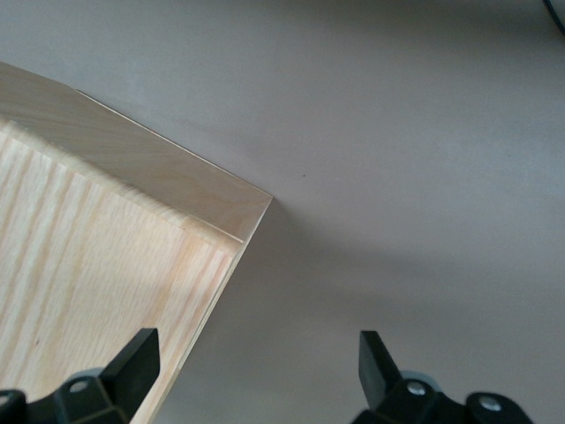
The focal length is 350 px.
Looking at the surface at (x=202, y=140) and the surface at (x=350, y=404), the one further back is the surface at (x=350, y=404).
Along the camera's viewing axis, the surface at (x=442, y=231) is 18.5 inches out.
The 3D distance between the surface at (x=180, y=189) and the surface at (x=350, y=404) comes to 18.1 inches.
